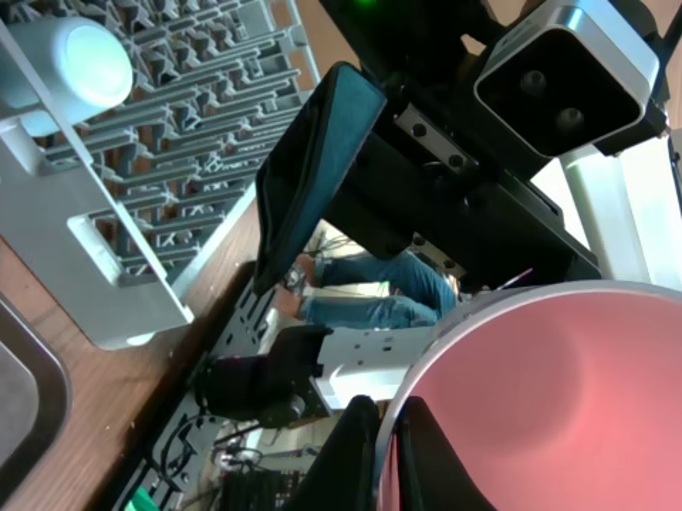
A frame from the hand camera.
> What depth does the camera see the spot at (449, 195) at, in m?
0.192 m
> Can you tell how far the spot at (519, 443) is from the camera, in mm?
135 mm
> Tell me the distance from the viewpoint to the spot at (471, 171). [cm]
18.5 cm
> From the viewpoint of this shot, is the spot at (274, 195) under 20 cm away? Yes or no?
yes
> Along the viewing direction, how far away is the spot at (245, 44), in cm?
65.8 cm
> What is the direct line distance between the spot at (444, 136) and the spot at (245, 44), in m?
0.567 m
